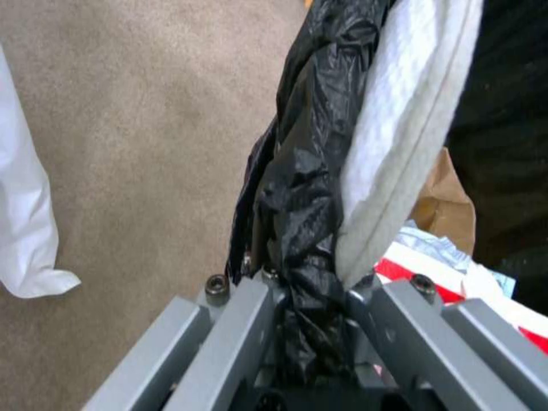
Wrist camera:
the black liner at [311, 189] depth estimate (cm) ... 9.7
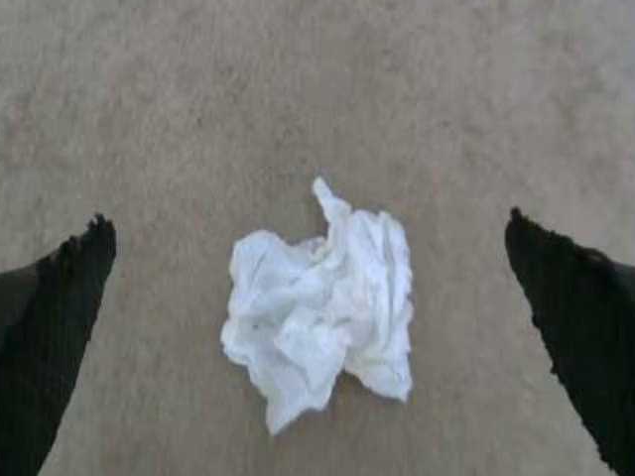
the tissue at [318, 312] depth estimate (cm) ... 27.7
